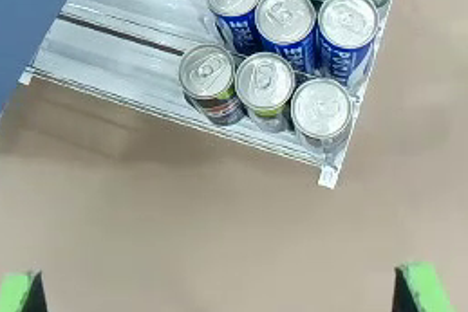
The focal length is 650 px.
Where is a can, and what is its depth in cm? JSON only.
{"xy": [208, 65], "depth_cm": 56.7}
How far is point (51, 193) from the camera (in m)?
0.69
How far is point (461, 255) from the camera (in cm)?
60.7
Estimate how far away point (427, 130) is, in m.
0.65
